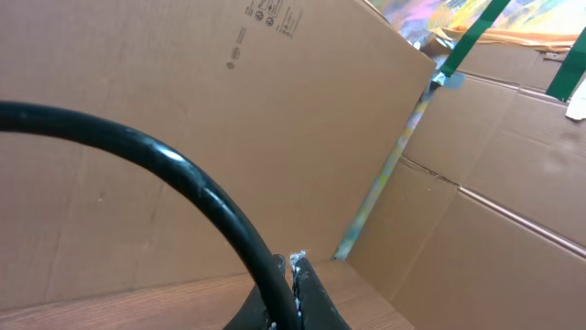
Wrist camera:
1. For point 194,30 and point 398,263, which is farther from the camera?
Point 398,263
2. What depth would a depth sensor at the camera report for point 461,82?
886 millimeters
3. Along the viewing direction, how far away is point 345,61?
686 millimeters
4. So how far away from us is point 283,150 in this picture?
703 millimeters
